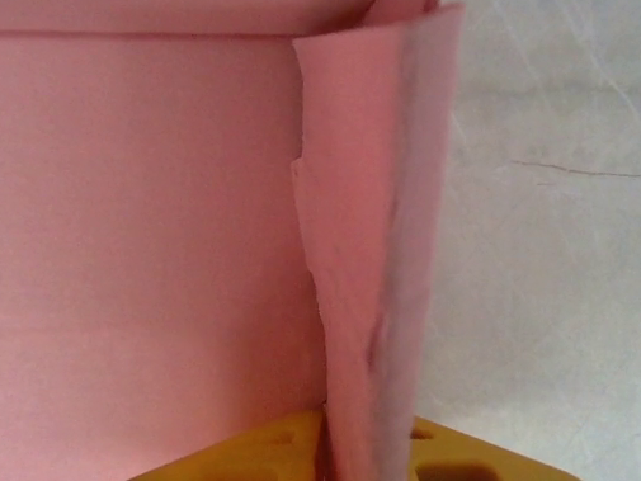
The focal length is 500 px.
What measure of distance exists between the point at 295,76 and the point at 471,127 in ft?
0.094

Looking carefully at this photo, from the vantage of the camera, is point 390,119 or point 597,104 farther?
point 597,104

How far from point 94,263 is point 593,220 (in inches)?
3.29

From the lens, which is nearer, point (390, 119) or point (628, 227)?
point (390, 119)

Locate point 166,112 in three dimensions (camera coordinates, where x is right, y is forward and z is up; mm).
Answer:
(-22, 71, 18)

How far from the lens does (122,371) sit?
0.283 feet

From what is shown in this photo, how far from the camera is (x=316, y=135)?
2.70 inches

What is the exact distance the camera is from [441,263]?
0.281 ft

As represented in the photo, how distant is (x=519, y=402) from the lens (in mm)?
99

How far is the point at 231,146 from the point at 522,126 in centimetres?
4.6

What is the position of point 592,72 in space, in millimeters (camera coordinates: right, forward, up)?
(43, 78, 27)

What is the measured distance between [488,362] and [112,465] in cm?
7.3

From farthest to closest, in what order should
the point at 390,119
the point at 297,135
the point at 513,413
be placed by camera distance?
1. the point at 513,413
2. the point at 297,135
3. the point at 390,119

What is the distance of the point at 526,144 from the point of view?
0.080 m

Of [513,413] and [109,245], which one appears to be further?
[513,413]

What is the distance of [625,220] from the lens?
88mm

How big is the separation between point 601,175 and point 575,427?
55mm

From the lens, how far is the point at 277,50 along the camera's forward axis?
0.234 feet

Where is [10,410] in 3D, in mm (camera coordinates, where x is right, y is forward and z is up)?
(-53, 87, -29)

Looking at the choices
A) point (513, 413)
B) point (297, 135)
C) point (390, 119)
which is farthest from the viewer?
point (513, 413)

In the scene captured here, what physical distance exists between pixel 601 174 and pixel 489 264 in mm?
25

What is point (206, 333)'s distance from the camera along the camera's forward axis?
0.085 metres

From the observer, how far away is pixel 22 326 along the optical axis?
81 mm
